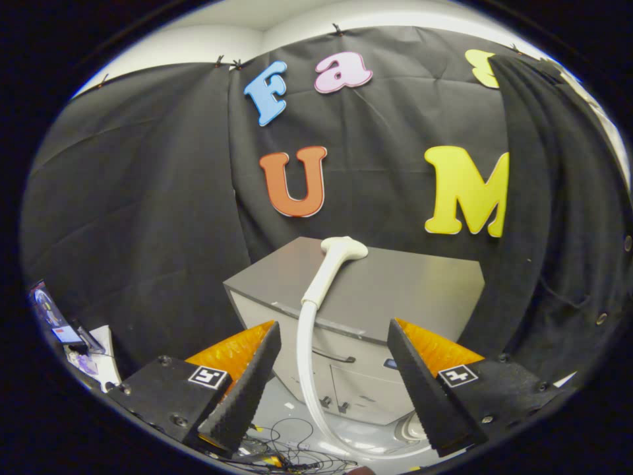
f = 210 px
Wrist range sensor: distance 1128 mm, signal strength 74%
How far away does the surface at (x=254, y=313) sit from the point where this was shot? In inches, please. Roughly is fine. 15 inches
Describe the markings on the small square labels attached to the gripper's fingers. The labels carry blocky black-and-white patterns that look like fiducial markers.
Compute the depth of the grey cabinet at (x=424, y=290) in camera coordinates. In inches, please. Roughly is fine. 13 inches
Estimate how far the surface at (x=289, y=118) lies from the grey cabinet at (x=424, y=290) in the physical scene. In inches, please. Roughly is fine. 29 inches
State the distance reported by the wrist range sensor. The wrist range sensor reports a distance of 1128 mm.
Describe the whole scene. A wide-angle view shows two black and orange gripper fingers in front of a grey cabinet, with a white hose-like object whose wide head rests on top. Behind it, black curtains are decorated with large colourful letters. Cables lie on the floor near the bottom of the view.
